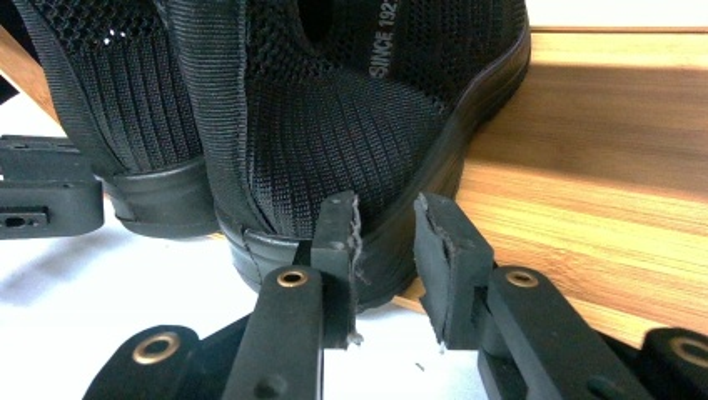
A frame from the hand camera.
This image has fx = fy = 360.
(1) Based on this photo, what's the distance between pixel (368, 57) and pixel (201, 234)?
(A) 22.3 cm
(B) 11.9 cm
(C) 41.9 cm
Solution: B
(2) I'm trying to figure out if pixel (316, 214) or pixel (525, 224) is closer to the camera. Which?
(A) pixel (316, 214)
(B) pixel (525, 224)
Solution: A
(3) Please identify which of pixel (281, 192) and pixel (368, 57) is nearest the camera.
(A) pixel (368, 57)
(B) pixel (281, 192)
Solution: B
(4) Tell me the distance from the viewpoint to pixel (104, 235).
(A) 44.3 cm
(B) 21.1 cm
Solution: B
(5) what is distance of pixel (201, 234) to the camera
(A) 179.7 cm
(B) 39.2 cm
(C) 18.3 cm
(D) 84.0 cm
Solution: C
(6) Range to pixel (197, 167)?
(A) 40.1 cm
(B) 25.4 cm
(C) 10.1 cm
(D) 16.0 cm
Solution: D
